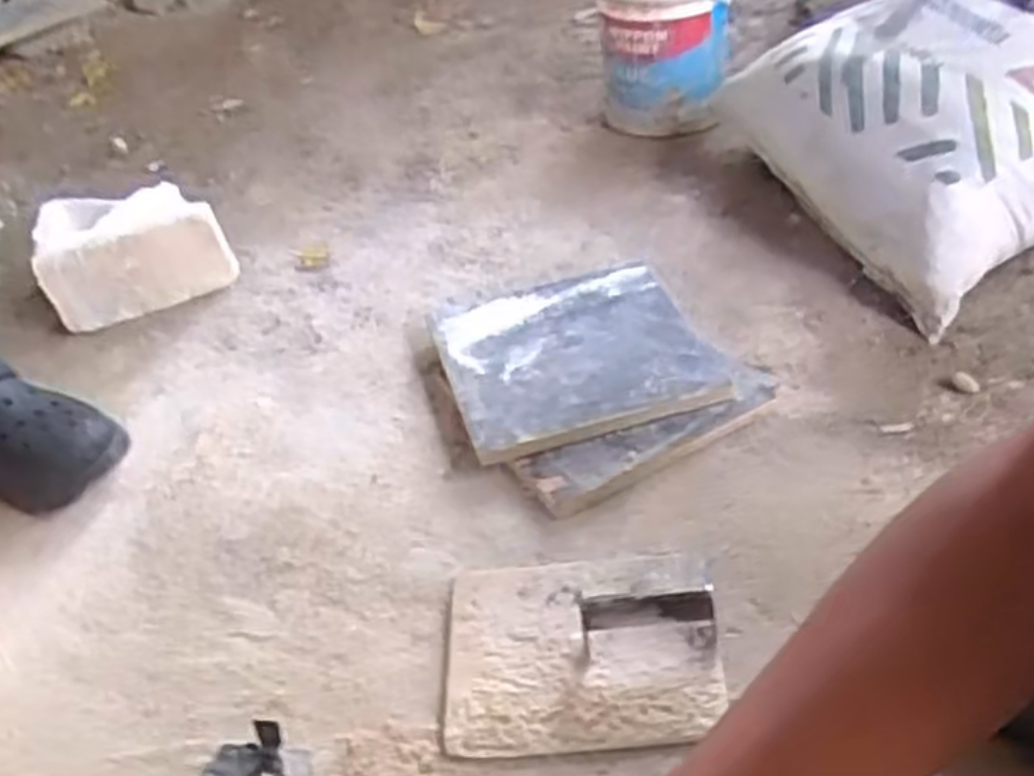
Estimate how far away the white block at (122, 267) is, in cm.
119.9
